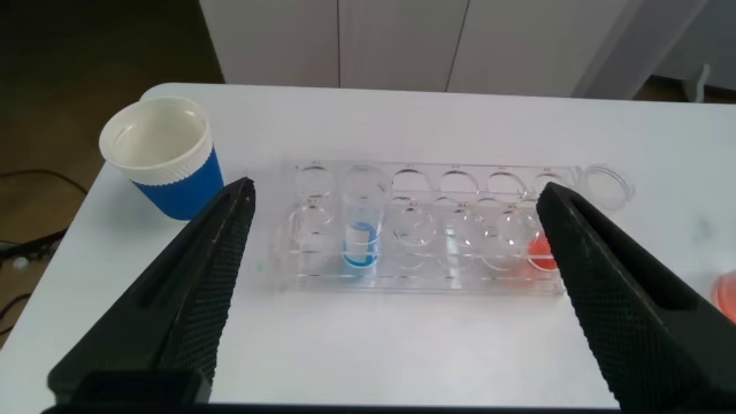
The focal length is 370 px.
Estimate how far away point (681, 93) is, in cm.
152.7
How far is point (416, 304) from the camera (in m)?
0.303
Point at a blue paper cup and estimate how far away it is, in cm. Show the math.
Location: (156, 145)
Edge pixels: (137, 185), (204, 111)
Apparent size = sqrt((204 - 137)^2 + (185 - 111)^2) = 100 px
Physical size: about 7.5 cm
Distance from the camera = focal length * physical size / apparent size = 370 * 7.5 / 100 = 27.8 cm
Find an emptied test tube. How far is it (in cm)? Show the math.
Location: (366, 184)
Edge pixels: (366, 166), (366, 266)
Apparent size = 266 - 166 = 100 px
Physical size: about 7.5 cm
Distance from the camera = focal length * physical size / apparent size = 370 * 7.5 / 100 = 27.8 cm
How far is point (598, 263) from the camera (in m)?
0.088
